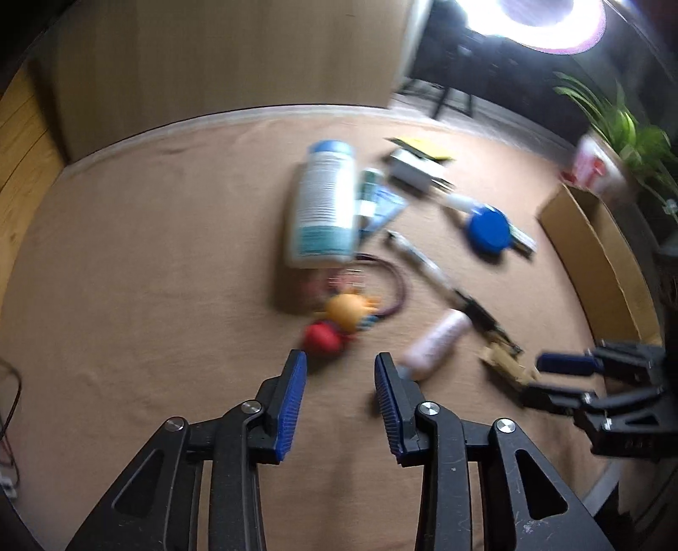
Of the point at (419, 314) and the point at (555, 265), the one with the larger depth is the point at (555, 265).
Given the point at (305, 416) and the point at (387, 188), the farther one from the lens is the point at (387, 188).
The pink bottle seen at (436, 338) lies at roughly 0.152 metres from the camera.
